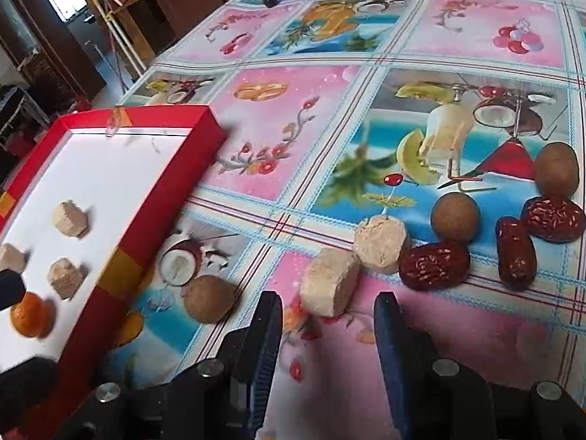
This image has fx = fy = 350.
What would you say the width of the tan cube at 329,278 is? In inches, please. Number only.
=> 0.8
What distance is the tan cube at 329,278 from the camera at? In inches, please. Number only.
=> 5.0
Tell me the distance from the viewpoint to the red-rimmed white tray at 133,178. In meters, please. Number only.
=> 0.240
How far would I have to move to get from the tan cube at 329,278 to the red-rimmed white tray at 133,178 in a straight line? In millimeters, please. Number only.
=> 194
